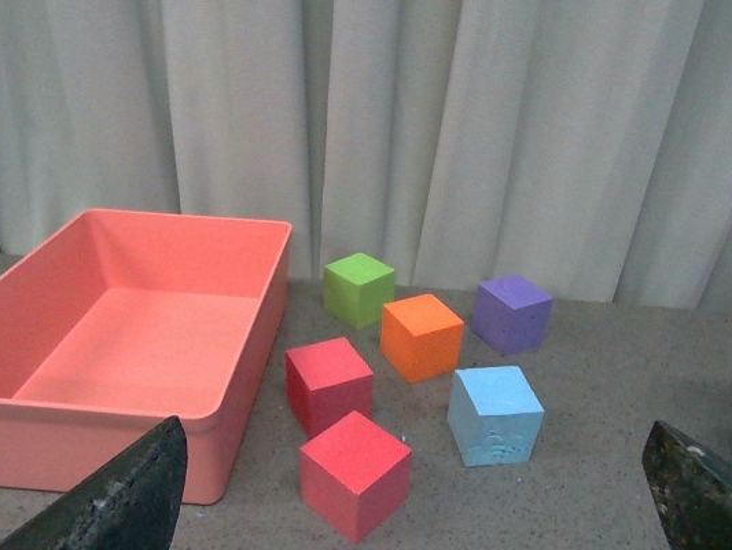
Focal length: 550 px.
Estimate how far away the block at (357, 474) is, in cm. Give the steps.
Actual size ~ 8.1 cm
Edge pixels: (318, 436), (393, 510)
Size in the image = sqrt((393 - 318)**2 + (510 - 436)**2) = 105 px
Distance = focal length * actual size / size in the image = 550 * 8.1 / 105 = 42.4 cm
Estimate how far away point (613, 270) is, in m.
0.696
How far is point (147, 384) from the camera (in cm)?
53.7
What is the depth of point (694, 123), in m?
0.604
